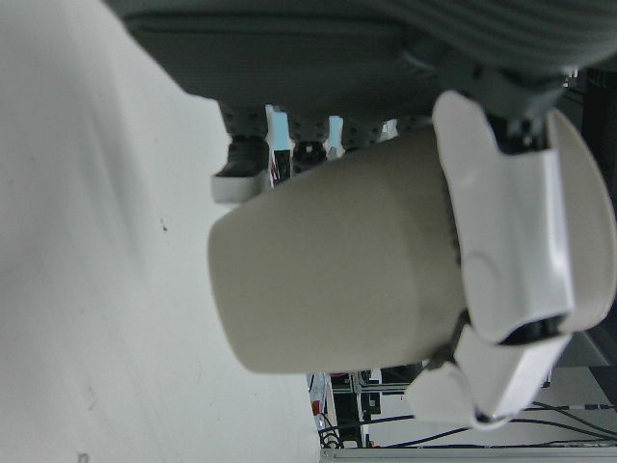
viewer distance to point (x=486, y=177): 8.0 cm
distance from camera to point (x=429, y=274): 10.7 cm
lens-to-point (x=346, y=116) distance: 12.2 cm
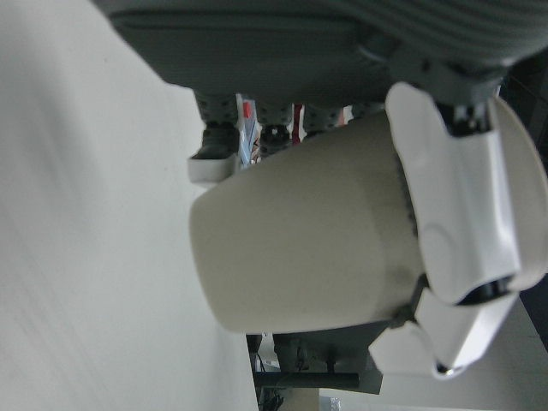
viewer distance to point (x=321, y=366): 115.8 cm
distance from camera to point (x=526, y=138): 10.0 cm
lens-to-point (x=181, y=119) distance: 46.2 cm
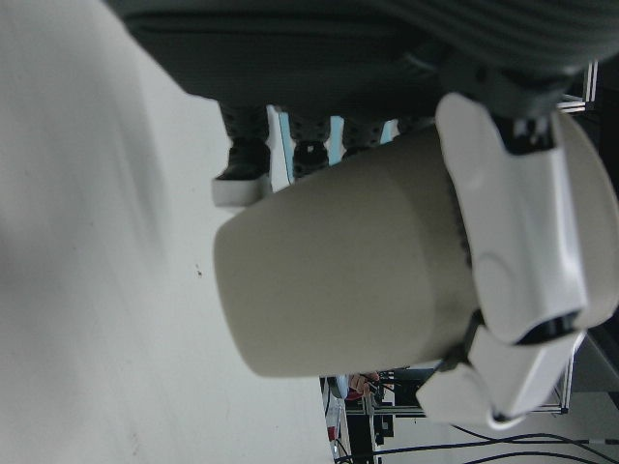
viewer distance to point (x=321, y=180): 12.2 cm
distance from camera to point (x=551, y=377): 8.6 cm
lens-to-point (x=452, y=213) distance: 10.6 cm
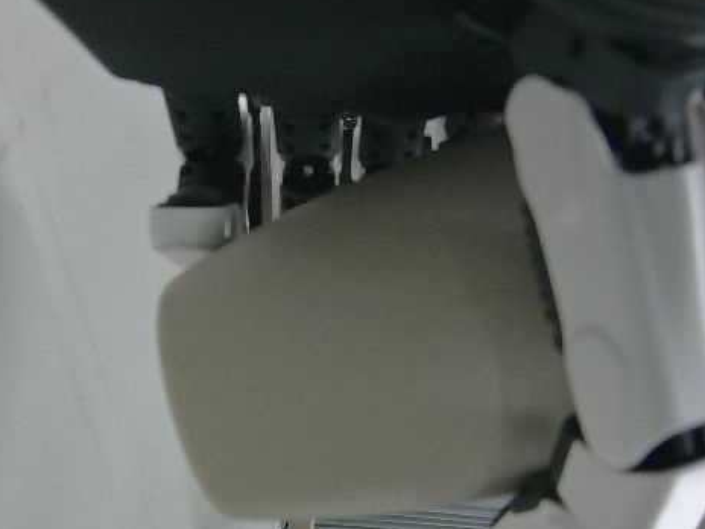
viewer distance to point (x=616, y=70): 7.2 cm
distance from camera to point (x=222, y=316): 11.9 cm
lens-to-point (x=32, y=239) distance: 29.1 cm
